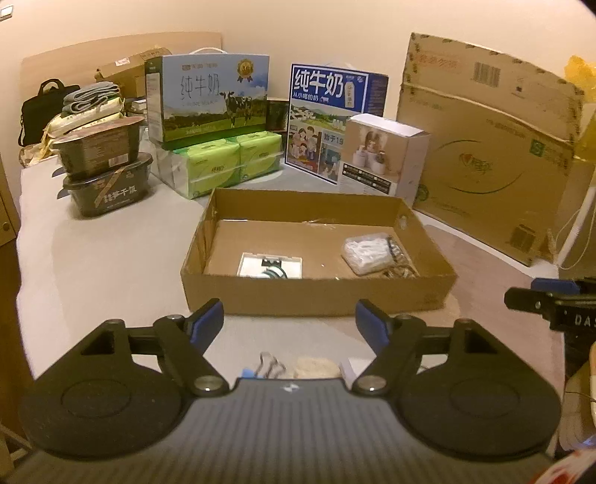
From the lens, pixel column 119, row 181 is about 0.461 m away.
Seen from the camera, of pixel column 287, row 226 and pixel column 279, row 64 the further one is pixel column 279, row 64.
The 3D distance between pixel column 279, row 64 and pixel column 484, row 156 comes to 1.302 m.
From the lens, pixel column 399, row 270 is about 0.382 m away.
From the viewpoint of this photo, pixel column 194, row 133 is 0.530 m away.
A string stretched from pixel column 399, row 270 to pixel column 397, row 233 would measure 0.117 m.
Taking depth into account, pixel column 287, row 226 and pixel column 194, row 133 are 0.286 m apart.
